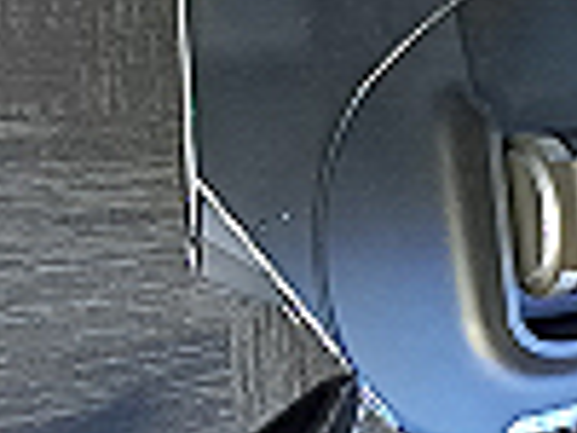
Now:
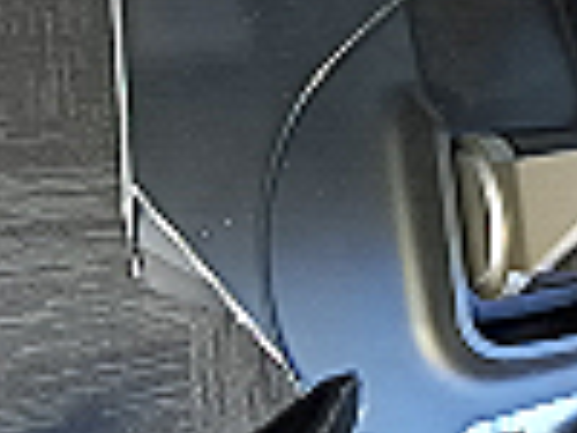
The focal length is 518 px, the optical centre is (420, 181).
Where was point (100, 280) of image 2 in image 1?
[151, 267]
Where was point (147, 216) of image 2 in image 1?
[211, 209]
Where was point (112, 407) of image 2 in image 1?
[155, 394]
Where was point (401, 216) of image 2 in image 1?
[451, 213]
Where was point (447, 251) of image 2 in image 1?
[498, 248]
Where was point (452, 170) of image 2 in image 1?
[504, 169]
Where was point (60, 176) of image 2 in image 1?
[111, 167]
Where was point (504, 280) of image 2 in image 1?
[556, 278]
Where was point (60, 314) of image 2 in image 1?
[110, 301]
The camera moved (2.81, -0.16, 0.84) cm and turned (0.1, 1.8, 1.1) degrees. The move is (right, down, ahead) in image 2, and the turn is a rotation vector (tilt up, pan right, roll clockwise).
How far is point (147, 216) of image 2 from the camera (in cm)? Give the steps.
Match in image 1: (211, 209)
Lens distortion: small
Corrected for the turn = (211, 209) rotated by (-0.1, -1.8, -1.1) degrees = (192, 215)
Shift in x = 192 - 147 = 45 px
Pixels from centre = 192 - 420 = -228 px
Depth = (focal length * move right - pixels from centre * move ahead) / shift = (518 * 2.81 - (-228) * 0.84) / 45 = (1455.58 - (-191.52)) / 45 = 1647.1 / 45 = 36.6 cm
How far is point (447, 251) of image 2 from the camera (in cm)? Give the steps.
Match in image 1: (498, 248)
Lens distortion: small
Corrected for the turn = (498, 248) rotated by (-0.1, -1.8, -1.1) degrees = (483, 247)
Shift in x = 483 - 447 = 36 px
Pixels from centre = 483 - 420 = 63 px
Depth = (focal length * move right - pixels from centre * move ahead) / shift = (518 * 2.81 - 63 * 0.84) / 36 = (1455.58 - 52.92) / 36 = 1402.66 / 36 = 39.0 cm
